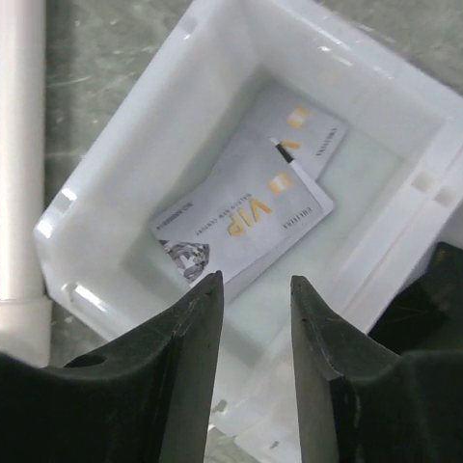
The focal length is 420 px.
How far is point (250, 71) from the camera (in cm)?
23.0
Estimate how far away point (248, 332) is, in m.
0.238
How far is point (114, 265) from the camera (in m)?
0.234
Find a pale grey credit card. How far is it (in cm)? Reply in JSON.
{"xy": [253, 207], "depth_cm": 23.7}
